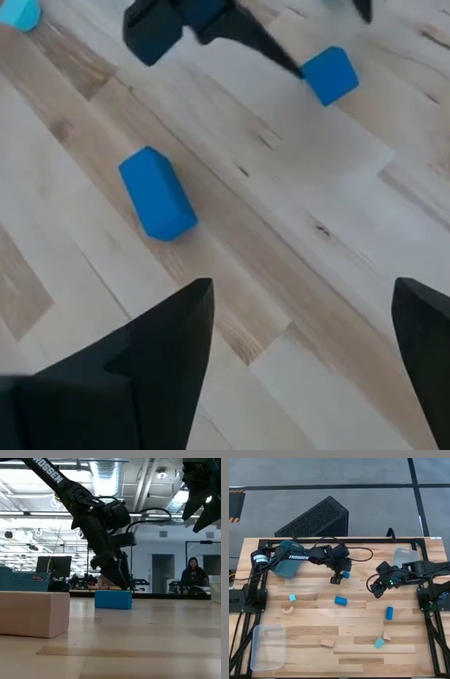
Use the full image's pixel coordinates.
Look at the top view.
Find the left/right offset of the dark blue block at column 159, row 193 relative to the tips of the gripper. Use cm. Left: 8.7 cm
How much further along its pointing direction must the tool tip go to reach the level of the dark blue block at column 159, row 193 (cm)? Approximately 18.1 cm
